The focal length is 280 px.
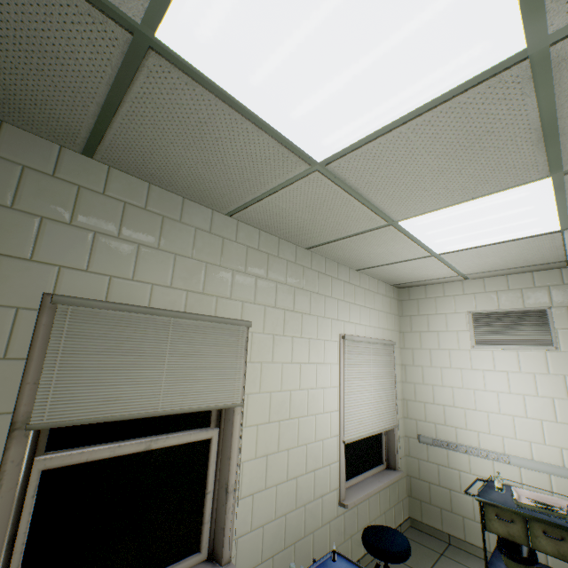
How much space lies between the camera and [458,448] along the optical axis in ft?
11.8

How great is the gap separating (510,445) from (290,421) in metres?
2.73

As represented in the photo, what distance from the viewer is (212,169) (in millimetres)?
1788

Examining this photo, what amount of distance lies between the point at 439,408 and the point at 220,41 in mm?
4508

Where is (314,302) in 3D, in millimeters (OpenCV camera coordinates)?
(333, 198, 3092)

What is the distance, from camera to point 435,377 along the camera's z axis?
157 inches

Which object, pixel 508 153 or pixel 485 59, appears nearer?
pixel 485 59

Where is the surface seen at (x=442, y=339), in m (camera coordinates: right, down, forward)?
(2.24, 0.79, 4.02)

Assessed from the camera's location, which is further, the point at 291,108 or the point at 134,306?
the point at 134,306

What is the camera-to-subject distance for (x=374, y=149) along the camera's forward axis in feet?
5.07

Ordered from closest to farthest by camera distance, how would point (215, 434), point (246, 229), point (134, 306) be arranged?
point (134, 306) → point (215, 434) → point (246, 229)

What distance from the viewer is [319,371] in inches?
118

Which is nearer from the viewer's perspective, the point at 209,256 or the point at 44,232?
the point at 44,232

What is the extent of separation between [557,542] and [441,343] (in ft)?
6.92

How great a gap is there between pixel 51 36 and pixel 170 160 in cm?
71

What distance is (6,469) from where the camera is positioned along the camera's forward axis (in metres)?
1.32

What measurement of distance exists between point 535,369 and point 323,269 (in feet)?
8.86

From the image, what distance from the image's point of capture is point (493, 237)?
2.56 meters

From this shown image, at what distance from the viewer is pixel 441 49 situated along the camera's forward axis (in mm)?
1031

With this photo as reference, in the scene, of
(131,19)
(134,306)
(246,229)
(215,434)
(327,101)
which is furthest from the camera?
(246,229)

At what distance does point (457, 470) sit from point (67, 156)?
16.6 feet

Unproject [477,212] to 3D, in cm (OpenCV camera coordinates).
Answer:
(146, -54, 215)

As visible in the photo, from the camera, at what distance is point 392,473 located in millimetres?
3688
